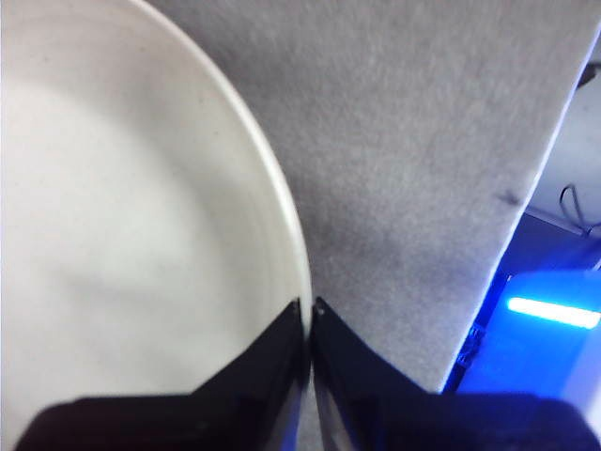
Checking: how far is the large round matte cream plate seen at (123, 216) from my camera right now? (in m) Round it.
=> Roughly 0.17 metres
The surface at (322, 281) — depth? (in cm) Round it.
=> Roughly 19 centimetres
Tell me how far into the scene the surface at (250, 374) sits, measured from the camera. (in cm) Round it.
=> Roughly 9 centimetres
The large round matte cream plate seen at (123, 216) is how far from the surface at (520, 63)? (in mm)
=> Roughly 177 millimetres
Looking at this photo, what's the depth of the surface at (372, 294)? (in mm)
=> Roughly 187 millimetres
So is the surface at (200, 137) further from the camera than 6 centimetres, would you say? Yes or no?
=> Yes
